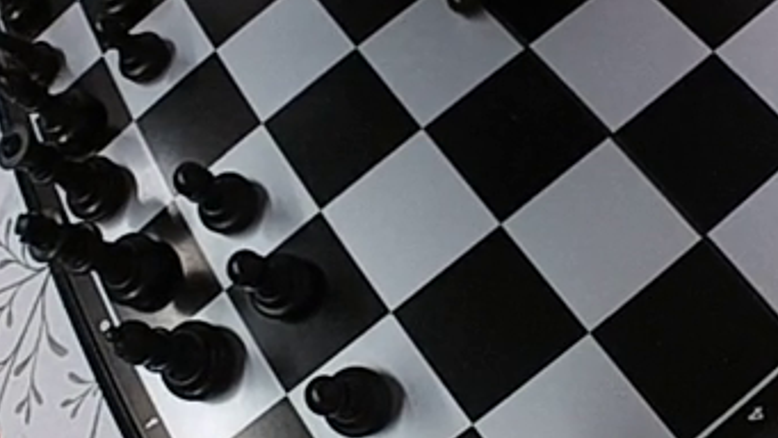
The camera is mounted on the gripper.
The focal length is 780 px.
<question>Width across the black pawn seen at <231, 201>, please. Report lengths in centimeters.</question>
<answer>1.4 cm</answer>
<question>Work out how far the chessboard is from the camera's viewpoint.
1) 17.0 cm
2) 8.5 cm
3) 2.1 cm
4) 4.2 cm</question>
<answer>1)</answer>
<question>How much is the distance from the chessboard seen at <484, 293> to the black pawn seen at <231, 201>?
1) 3.4 cm
2) 13.6 cm
3) 1.7 cm
4) 6.7 cm</question>
<answer>4)</answer>
<question>Looking at this photo, what's the depth of the black pawn seen at <231, 201>?
1) 11.8 cm
2) 18.6 cm
3) 7.5 cm
4) 29.2 cm</question>
<answer>2)</answer>
